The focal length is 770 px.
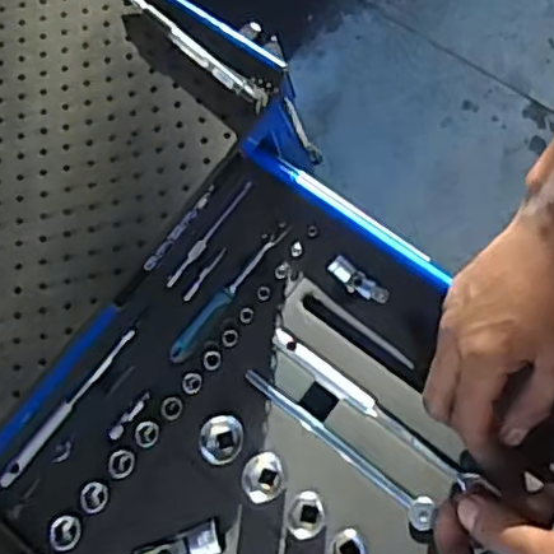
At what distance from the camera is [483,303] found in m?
0.561

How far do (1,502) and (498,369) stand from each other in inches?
13.84

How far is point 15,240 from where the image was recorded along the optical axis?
536 millimetres

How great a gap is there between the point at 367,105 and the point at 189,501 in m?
1.156

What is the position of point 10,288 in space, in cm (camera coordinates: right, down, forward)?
(-16.9, 0.4, 52.8)

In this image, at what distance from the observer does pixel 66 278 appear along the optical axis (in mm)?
524

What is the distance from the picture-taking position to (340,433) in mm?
555

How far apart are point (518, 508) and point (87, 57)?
419 mm

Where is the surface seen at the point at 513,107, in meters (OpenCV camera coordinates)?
(0.491, -0.348, 1.523)

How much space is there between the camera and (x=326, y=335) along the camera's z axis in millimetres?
575

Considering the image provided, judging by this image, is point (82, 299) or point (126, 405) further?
point (126, 405)

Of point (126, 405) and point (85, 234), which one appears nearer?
point (85, 234)

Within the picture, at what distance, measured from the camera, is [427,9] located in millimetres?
1596

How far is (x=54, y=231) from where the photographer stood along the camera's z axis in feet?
1.751

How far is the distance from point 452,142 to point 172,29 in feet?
3.551

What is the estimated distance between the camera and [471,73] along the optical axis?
156.2 cm

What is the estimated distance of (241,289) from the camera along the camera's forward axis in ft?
1.927

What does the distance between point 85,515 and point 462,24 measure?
134.5 centimetres

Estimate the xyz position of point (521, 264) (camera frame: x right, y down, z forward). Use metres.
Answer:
(0.179, -0.010, 0.554)

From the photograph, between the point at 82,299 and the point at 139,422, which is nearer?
the point at 82,299

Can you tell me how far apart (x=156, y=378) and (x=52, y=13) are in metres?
0.283
